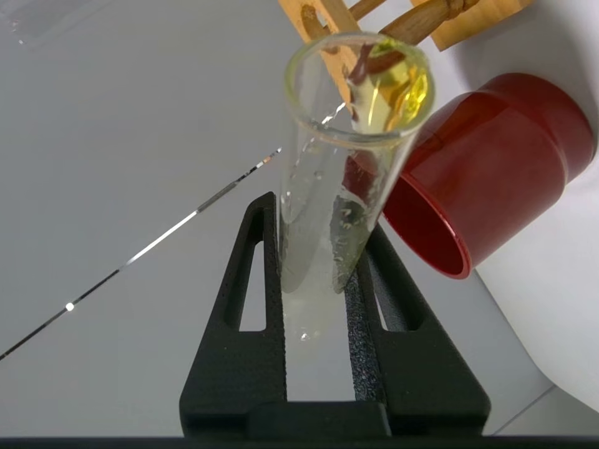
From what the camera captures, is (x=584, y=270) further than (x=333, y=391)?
No

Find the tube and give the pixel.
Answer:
[327, 206]

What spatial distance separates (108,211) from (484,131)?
1.073ft

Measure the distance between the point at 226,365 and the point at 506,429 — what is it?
541mm

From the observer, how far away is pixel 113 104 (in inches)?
14.19

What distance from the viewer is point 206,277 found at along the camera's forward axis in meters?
0.40

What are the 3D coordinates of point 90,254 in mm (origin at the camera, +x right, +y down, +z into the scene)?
(-205, 30, 381)

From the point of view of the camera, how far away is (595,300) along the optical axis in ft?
0.98

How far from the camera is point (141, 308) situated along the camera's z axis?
0.40 meters

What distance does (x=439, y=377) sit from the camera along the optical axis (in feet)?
0.24

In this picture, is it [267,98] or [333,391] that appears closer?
[267,98]

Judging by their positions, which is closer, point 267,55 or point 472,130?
point 472,130

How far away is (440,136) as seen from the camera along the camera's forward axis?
0.20 metres

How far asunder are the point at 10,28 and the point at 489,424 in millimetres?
645

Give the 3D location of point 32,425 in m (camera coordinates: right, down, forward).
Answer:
(-0.276, 0.208, 0.396)

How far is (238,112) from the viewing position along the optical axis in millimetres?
380

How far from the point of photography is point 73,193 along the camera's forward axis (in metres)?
0.37

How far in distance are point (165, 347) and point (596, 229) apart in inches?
14.73
